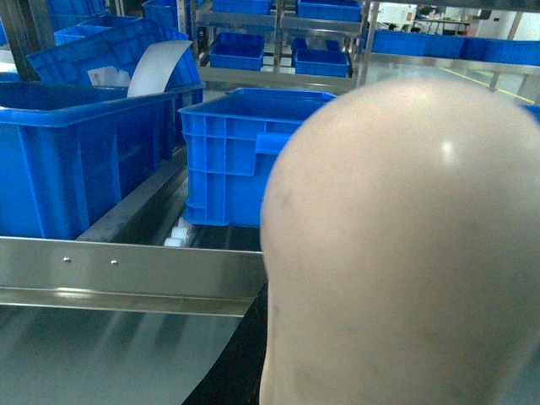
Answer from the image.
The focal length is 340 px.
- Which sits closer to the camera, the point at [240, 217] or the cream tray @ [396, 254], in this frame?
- The cream tray @ [396, 254].
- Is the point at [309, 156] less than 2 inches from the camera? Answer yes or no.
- No.
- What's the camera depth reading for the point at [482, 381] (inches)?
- 2.4 inches.
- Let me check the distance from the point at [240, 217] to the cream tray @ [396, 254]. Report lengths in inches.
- 17.3 inches.
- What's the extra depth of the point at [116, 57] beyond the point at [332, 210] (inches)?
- 29.1 inches.
